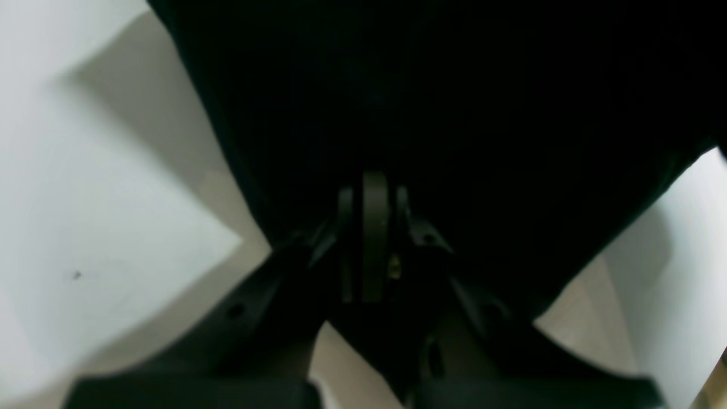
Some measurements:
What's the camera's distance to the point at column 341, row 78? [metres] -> That's 0.113 metres.
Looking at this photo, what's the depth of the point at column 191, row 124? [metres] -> Estimated at 0.102 metres.
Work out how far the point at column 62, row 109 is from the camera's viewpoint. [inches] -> 3.6 inches or so.
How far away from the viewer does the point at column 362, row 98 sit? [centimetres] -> It's roughly 11.7 centimetres from the lens.
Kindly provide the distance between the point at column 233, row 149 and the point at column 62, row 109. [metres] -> That's roughly 0.048 metres.
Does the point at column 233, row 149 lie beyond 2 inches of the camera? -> Yes.
